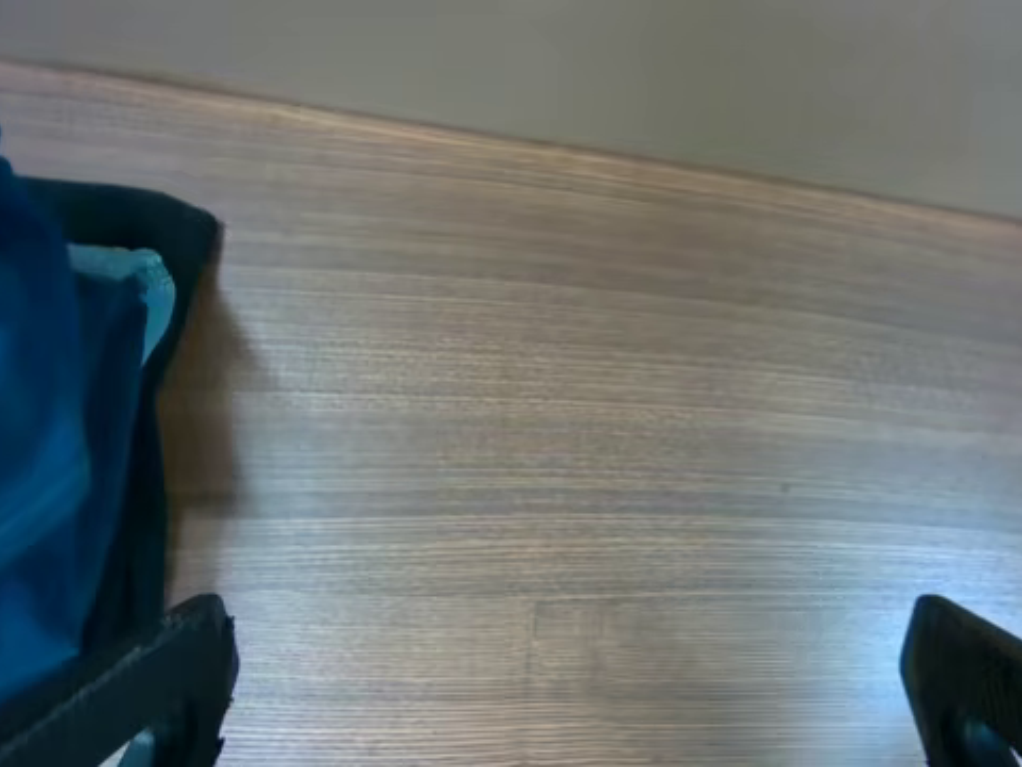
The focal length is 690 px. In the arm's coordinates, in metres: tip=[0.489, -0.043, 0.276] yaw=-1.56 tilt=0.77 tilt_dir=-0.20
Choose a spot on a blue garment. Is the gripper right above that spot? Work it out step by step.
Blue garment: pixel (15, 333)
Spot straight below the gripper: (461, 601)
Gap right in the image ≈ -0.171 m
Gap up in the image ≈ 0.091 m
Image right, in the arm's axes = (cos(yaw), sin(yaw)) = (cos(-1.56), sin(-1.56)) = (0.011, -1.000)
Image up, in the arm's axes = (-sin(yaw), cos(yaw)) = (1.000, 0.011)
Move = gap right * image right + gap up * image up = -0.171 * (0.011, -1.000) + 0.091 * (1.000, 0.011) = (0.089, 0.172) m
New position = tip + move = (0.489, -0.043) + (0.089, 0.172) = (0.578, 0.129) m
Distance to move = sqrt(0.089^2 + 0.172^2) = 0.194 m
Lined up (within 0.02 m)? 0.194 >= 0.02, so no
